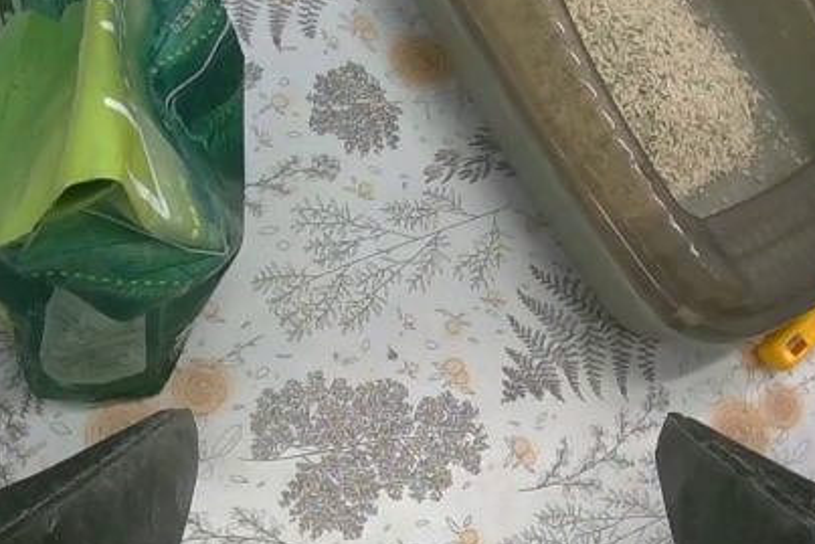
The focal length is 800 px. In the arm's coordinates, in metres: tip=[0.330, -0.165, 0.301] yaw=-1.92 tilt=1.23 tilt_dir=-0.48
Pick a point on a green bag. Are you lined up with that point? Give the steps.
Green bag: pixel (79, 168)
Going straight down, the gripper lands at: (249, 541)
Offset right in the picture ≈ -0.077 m
Offset up in the picture ≈ 0.083 m
Picture right, in the arm's axes = (cos(yaw), sin(yaw)) = (cos(-1.92), sin(-1.92)) = (-0.342, -0.940)
Picture up, in the arm's axes = (-sin(yaw), cos(yaw)) = (0.940, -0.342)
Move = offset right * picture right + offset up * picture up = -0.077 * (-0.342, -0.940) + 0.083 * (0.940, -0.342) = (0.104, 0.044) m
Goal = tip + move = (0.330, -0.165) + (0.104, 0.044) = (0.434, -0.121) m
Distance to move = sqrt(0.104^2 + 0.044^2) = 0.113 m
Lined up (within 0.02 m)? 0.113 >= 0.02, so no
